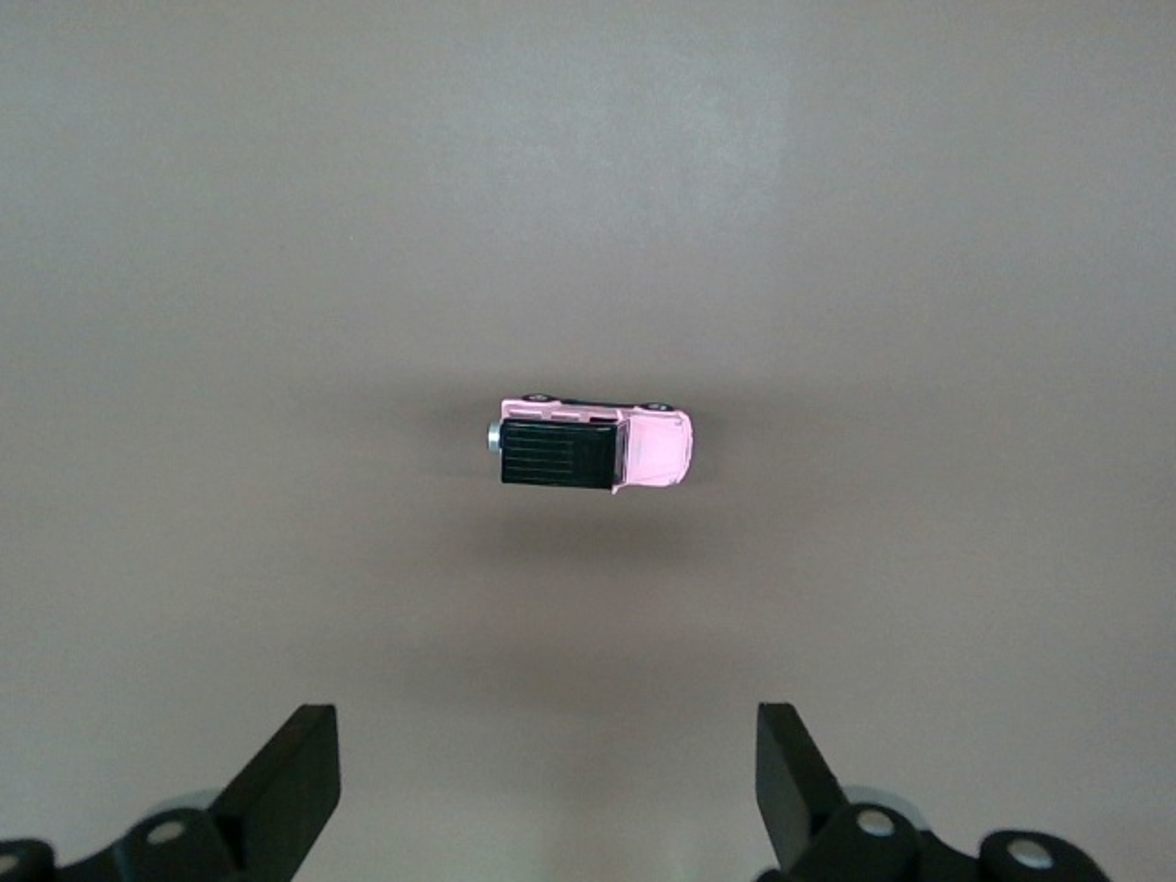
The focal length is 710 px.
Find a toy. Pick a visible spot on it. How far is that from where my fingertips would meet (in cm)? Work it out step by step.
Where the fingertips would meet: at (549, 718), depth ≈ 16.4 cm
Toy: at (554, 441), depth ≈ 41.2 cm
Ahead = object depth - fingertip depth = 41.2 - 16.4 = 24.8 cm
Right of the fingertips ≈ -1.3 cm
Down from the fingertips ≈ -6.6 cm
Straight-line distance = √(ahead² + right² + down²) = √(24.8² + (-1.3)² + (-6.6)²) = 25.7 cm
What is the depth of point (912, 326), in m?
0.464
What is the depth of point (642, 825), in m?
0.568
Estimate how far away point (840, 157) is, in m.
0.437
